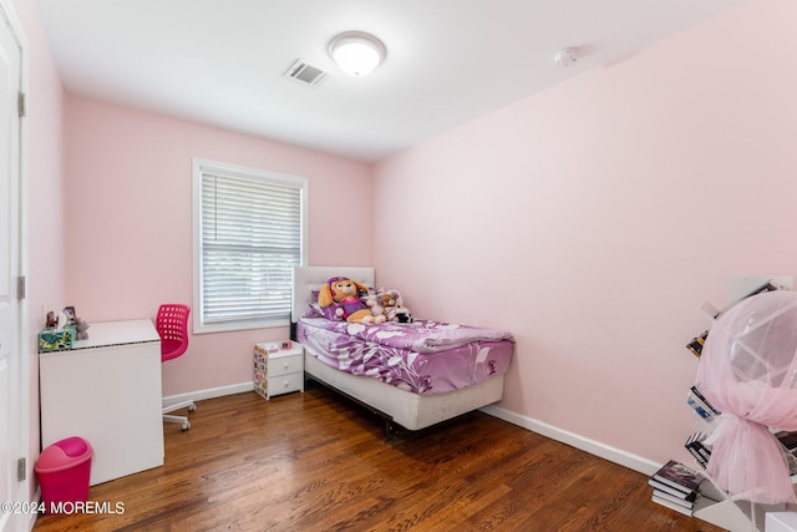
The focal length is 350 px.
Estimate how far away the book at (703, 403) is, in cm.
170.8
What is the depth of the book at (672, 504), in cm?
177.7
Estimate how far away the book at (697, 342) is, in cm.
179.2
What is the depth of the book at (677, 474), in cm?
184.6
